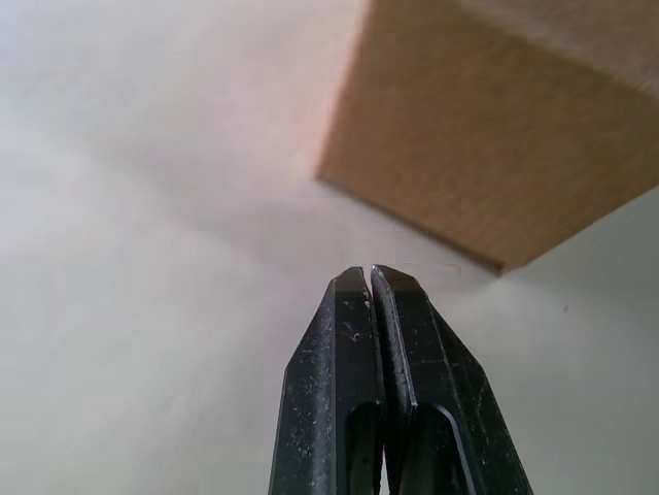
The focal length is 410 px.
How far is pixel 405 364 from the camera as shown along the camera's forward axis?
0.061 metres

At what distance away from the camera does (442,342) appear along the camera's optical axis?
6.4 centimetres

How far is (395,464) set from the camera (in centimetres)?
6.1

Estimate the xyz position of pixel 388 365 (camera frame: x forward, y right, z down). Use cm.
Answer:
(6.5, 1.0, 1.9)

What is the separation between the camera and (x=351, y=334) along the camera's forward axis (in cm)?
6.7

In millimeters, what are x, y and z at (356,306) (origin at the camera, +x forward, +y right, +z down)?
(73, 5, 11)

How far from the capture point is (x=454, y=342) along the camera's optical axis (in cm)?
6.6

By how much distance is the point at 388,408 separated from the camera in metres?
0.061

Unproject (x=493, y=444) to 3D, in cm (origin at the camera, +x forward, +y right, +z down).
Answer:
(5.3, 2.3, 2.7)

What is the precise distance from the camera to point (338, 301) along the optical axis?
73mm

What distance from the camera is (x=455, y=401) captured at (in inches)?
2.23

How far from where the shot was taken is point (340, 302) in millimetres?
73
